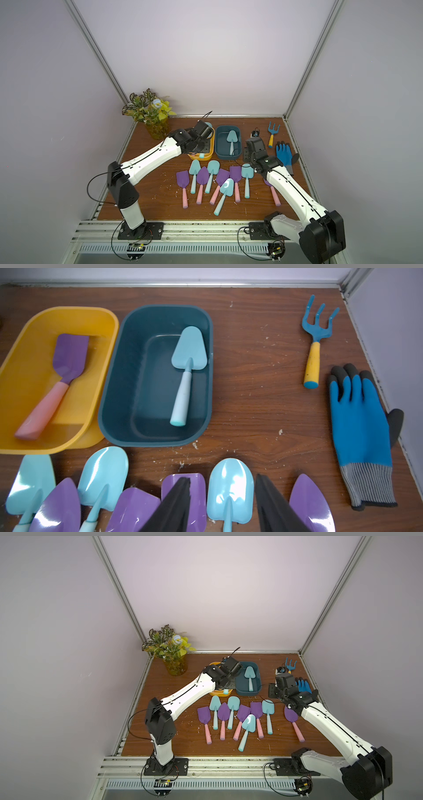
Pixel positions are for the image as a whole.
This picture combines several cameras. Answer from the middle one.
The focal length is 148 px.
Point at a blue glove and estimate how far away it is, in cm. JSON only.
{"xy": [359, 423], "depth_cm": 28.3}
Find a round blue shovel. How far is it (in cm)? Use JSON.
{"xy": [231, 499], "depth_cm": 23.7}
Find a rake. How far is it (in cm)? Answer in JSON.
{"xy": [314, 336], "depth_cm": 35.3}
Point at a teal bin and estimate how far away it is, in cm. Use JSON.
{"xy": [137, 382], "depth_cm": 30.0}
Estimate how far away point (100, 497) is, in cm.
23.5
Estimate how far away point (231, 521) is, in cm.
22.9
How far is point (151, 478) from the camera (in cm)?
25.3
